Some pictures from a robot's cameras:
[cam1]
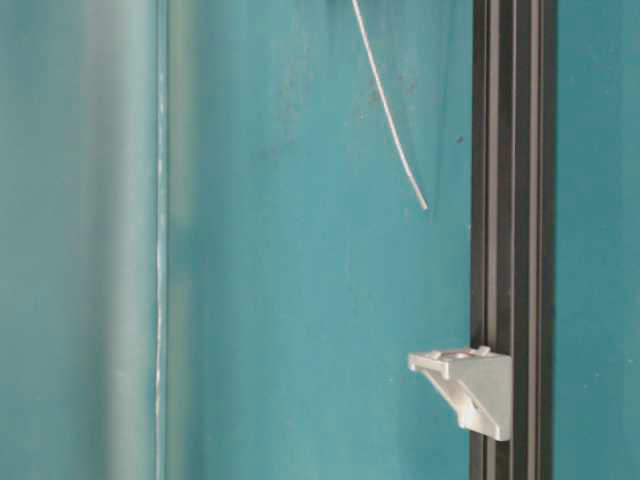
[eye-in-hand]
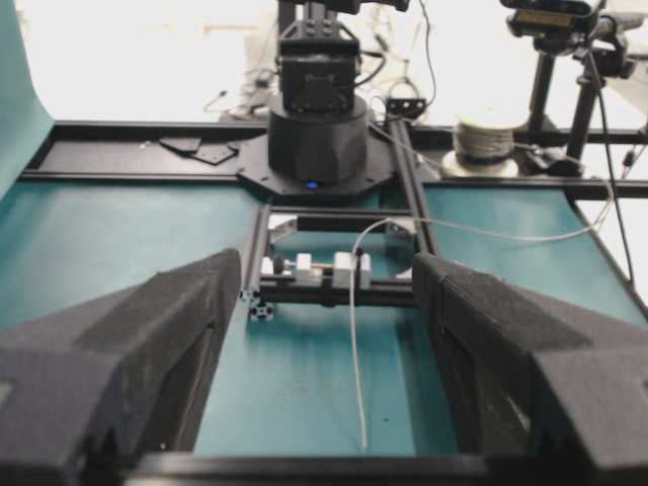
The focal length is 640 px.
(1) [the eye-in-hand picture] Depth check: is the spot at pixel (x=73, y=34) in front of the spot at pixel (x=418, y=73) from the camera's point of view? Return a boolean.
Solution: false
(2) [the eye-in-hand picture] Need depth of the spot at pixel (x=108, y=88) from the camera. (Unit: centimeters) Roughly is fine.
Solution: 110
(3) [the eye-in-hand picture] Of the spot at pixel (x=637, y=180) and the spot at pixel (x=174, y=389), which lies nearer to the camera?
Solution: spot at pixel (x=174, y=389)
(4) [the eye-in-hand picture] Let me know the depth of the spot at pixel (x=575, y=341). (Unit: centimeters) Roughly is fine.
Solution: 10
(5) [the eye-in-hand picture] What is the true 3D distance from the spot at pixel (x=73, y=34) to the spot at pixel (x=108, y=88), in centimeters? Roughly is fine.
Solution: 37
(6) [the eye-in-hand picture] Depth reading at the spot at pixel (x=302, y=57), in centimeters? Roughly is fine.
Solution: 71
